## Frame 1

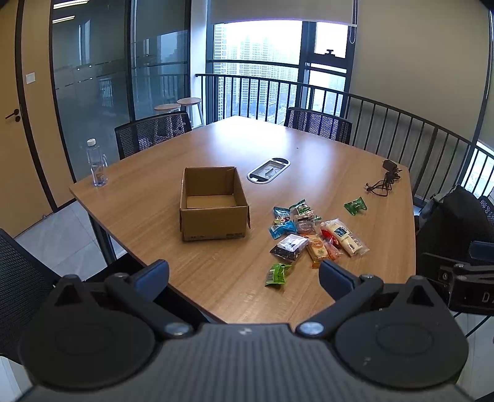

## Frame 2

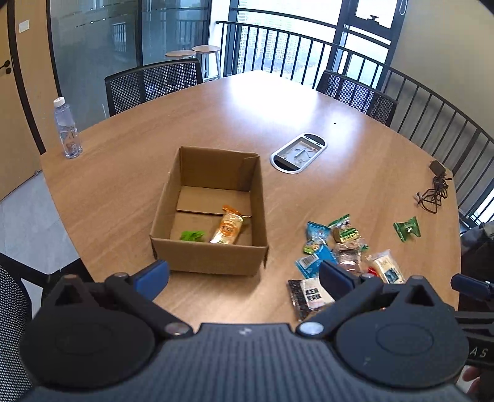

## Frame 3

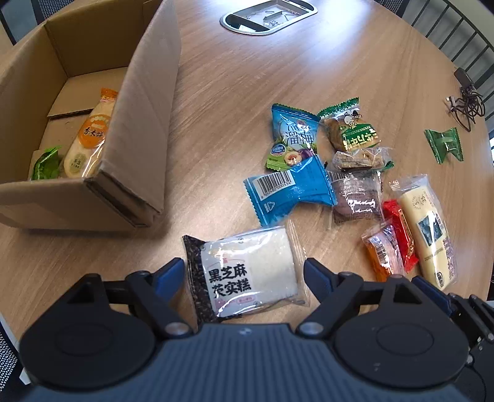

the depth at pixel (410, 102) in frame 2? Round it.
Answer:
1.2 m
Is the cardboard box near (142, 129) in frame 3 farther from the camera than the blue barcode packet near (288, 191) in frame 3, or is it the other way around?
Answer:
The blue barcode packet
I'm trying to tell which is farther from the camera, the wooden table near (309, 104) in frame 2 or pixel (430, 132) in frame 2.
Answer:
Pixel (430, 132) in frame 2
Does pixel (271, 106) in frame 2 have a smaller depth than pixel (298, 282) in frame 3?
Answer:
Nope
